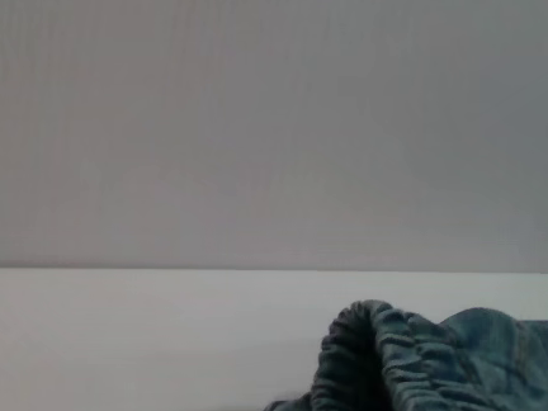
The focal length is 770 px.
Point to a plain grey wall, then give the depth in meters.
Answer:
[317,71], 0.363 meters

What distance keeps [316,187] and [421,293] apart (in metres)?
0.096

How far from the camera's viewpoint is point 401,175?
415mm

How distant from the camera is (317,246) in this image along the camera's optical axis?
1.385ft

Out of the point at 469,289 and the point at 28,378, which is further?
the point at 469,289

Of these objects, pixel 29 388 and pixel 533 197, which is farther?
pixel 533 197

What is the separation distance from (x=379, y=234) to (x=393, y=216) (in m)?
0.013

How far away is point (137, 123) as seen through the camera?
0.346 meters

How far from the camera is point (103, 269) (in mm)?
382

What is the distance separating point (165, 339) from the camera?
1.134 feet

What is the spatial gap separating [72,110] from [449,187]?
0.691ft

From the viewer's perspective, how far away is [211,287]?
0.391m

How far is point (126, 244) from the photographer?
0.378 metres

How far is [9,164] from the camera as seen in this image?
337mm

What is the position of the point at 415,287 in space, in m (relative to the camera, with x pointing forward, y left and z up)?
(0.445, -0.082, -0.048)

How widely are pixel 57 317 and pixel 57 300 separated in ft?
0.043

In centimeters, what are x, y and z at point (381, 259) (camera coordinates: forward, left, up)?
(44.5, -6.2, -3.1)
